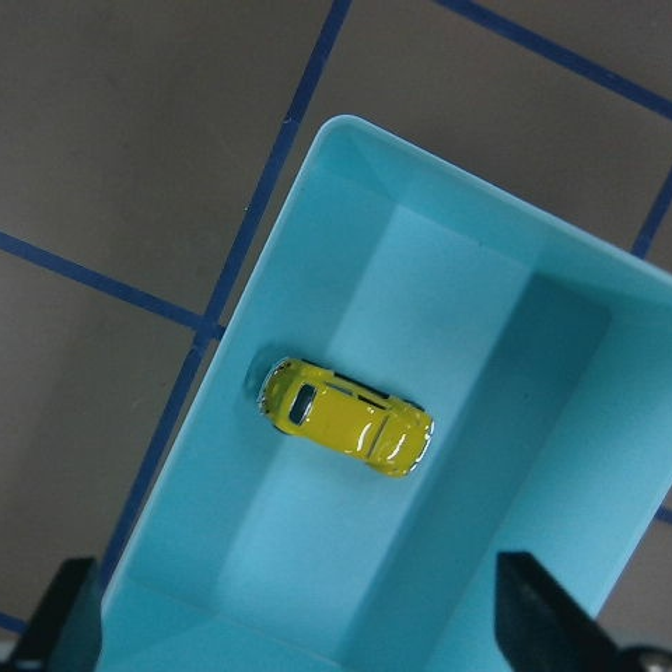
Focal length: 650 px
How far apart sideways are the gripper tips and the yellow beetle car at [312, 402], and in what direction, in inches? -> Just about 1.1 inches right.
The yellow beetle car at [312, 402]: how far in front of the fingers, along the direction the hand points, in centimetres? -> Estimated 22.5 centimetres.
